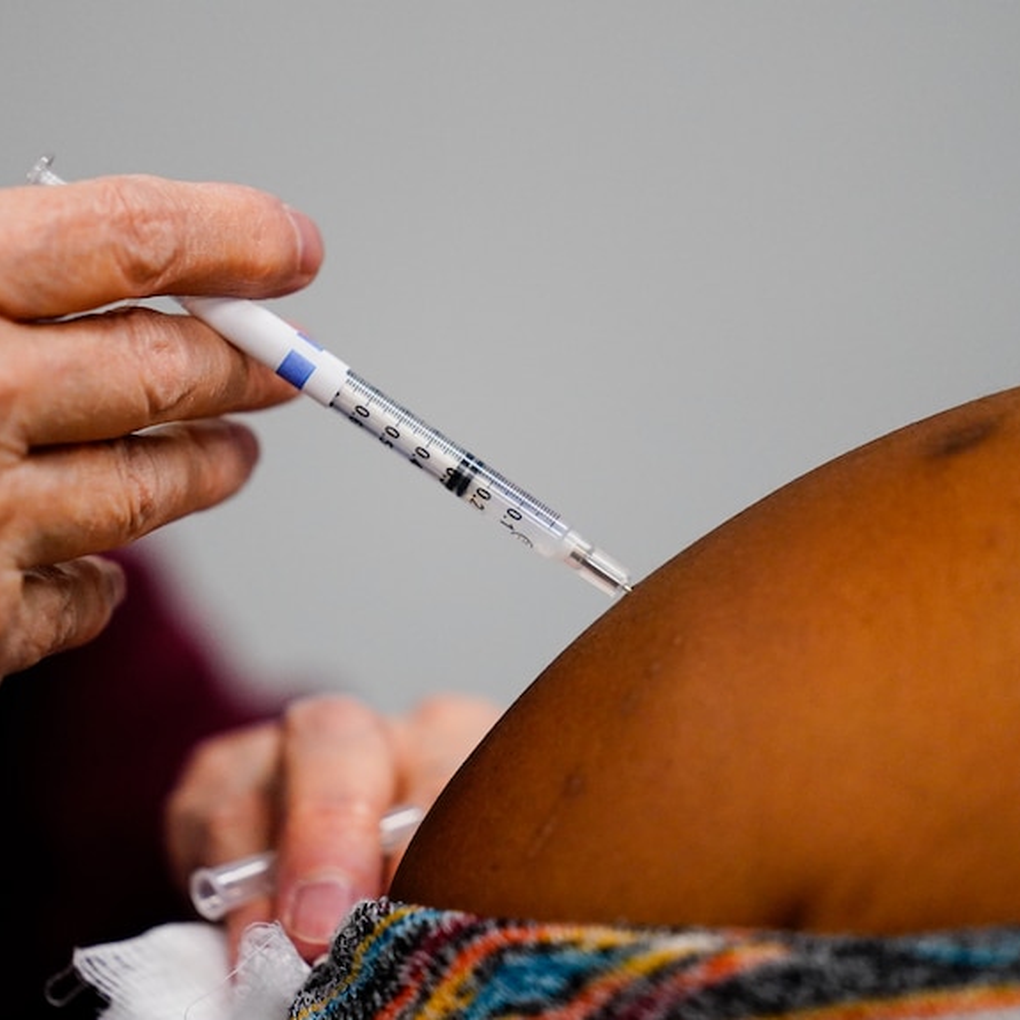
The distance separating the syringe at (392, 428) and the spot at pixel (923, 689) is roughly 105 mm.
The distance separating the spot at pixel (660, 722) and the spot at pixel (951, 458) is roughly 41 mm.
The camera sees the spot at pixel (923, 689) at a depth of 190 mm.
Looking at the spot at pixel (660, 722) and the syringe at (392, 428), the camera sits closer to the spot at pixel (660, 722).
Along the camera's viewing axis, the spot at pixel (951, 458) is 202 mm out.
